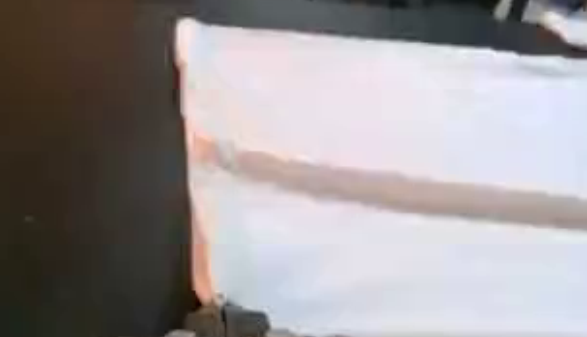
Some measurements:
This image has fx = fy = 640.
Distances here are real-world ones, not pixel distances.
the point at (61,51) to the point at (276,221) straight line ... 238 mm
nearer of the point at (39,41) and the point at (318,250) ... The point at (318,250)
the point at (276,221) depth from viewpoint ... 299 mm
camera depth of the point at (61,51) ... 441 mm
